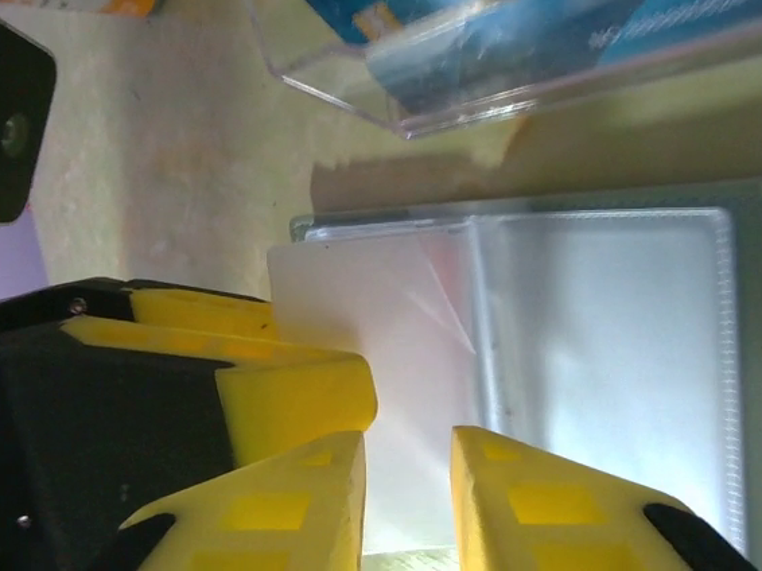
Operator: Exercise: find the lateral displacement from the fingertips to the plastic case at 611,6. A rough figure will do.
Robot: Right by 4cm
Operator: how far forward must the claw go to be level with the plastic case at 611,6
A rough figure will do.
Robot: 4cm
